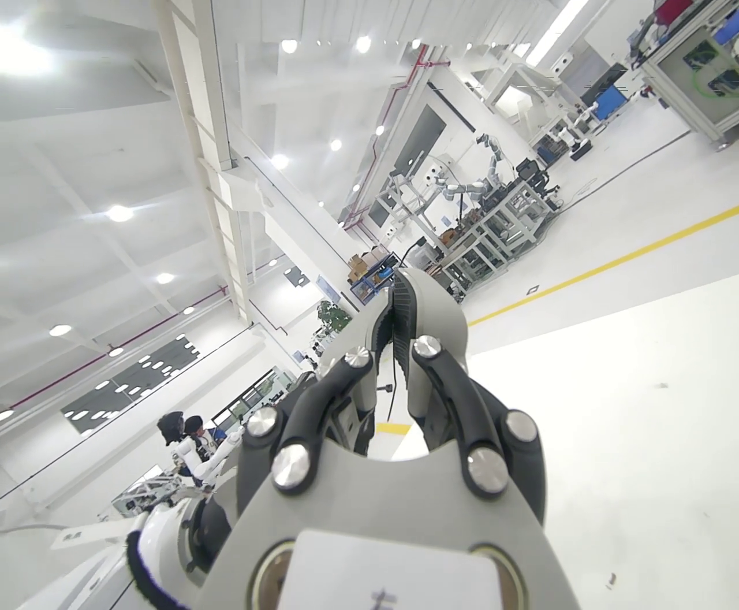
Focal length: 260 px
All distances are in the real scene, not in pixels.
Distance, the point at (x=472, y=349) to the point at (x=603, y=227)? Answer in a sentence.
Taking depth into account, the point at (x=472, y=349) and the point at (x=603, y=227) are 1.79 m apart.
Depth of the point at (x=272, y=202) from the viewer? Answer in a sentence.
The z-distance from the camera to the point at (x=272, y=202) is 6.36 m.
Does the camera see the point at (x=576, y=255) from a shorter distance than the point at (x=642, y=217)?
no
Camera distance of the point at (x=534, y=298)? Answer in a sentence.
The estimated depth of the point at (x=534, y=298) from the camera is 2.43 m.
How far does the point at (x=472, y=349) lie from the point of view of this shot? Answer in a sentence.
In camera coordinates, the point at (x=472, y=349) has a depth of 2.57 m.
